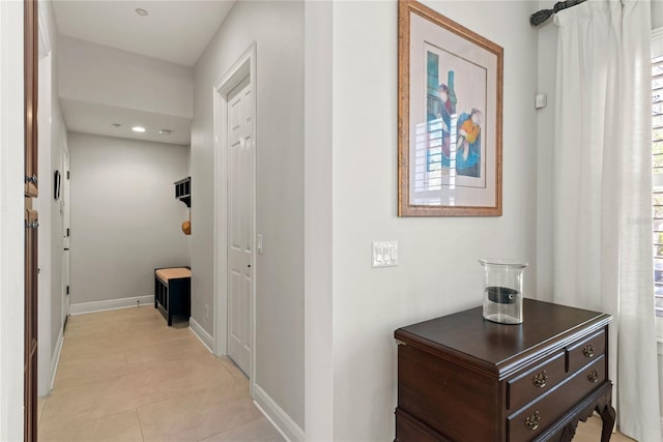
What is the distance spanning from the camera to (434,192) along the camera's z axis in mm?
1733

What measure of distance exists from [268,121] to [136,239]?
383 cm

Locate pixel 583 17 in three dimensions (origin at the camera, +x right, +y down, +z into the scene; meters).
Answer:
(1.58, -1.28, 2.12)

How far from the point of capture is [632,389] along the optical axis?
1951mm

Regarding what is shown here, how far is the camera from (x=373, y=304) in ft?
5.01

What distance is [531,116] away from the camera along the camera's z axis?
93.5 inches

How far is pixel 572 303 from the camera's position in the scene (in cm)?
217

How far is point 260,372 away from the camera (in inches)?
90.0

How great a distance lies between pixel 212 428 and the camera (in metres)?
2.06

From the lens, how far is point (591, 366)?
64.2 inches

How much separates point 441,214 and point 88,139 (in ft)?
16.3

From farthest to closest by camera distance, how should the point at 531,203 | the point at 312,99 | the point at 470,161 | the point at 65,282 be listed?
the point at 65,282, the point at 531,203, the point at 470,161, the point at 312,99

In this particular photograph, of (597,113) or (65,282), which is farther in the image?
(65,282)

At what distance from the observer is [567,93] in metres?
2.19

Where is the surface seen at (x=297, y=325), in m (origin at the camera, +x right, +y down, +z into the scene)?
(-0.19, 0.58, 1.87)

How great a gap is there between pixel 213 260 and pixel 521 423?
8.84ft

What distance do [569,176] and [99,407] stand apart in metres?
3.46

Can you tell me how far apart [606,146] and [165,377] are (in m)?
3.49

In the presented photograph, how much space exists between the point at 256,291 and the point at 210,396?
0.84 m

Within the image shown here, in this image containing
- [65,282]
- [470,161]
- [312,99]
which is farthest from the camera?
[65,282]

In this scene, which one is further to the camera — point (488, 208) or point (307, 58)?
point (488, 208)

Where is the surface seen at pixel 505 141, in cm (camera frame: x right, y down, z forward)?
(112, -51, 217)
